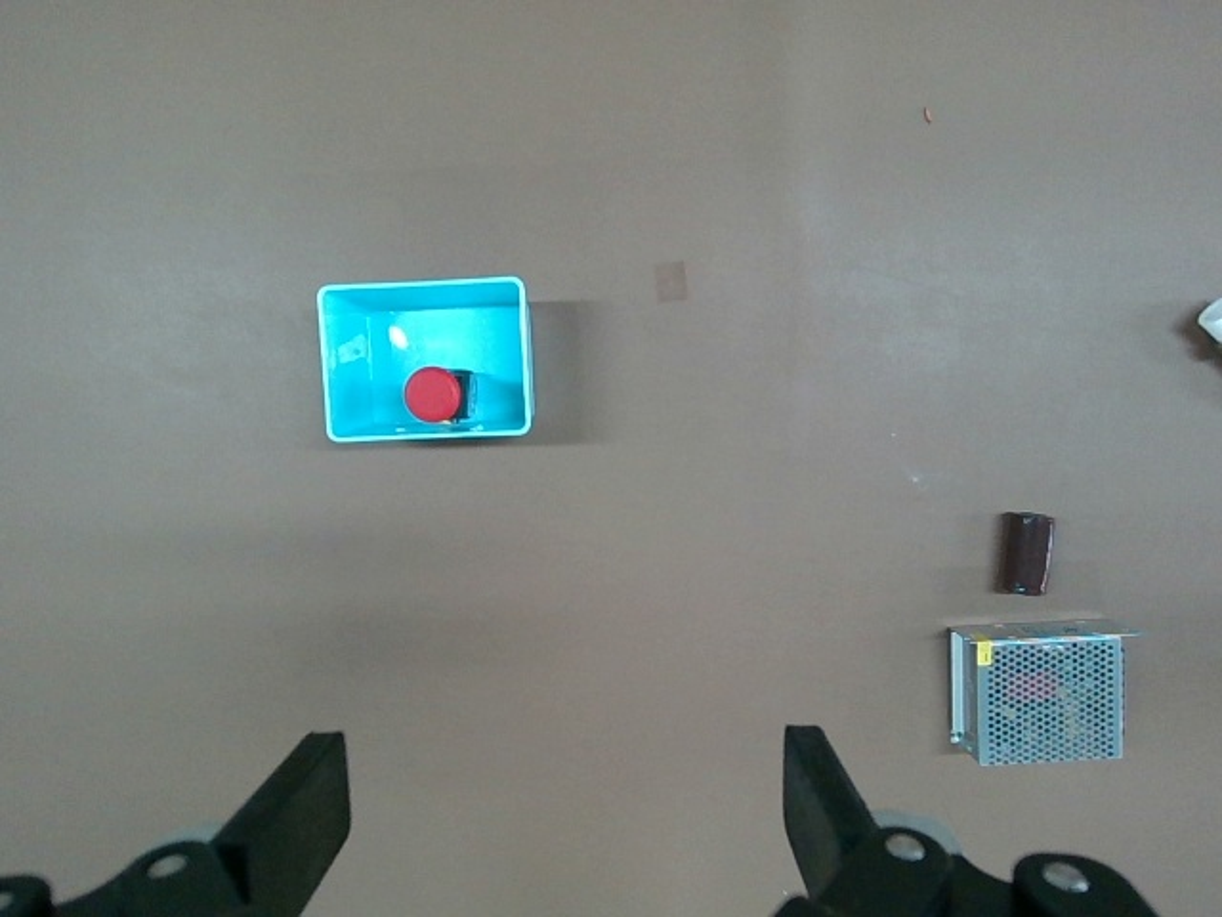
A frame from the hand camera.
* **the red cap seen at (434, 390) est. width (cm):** 4
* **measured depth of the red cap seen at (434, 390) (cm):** 51
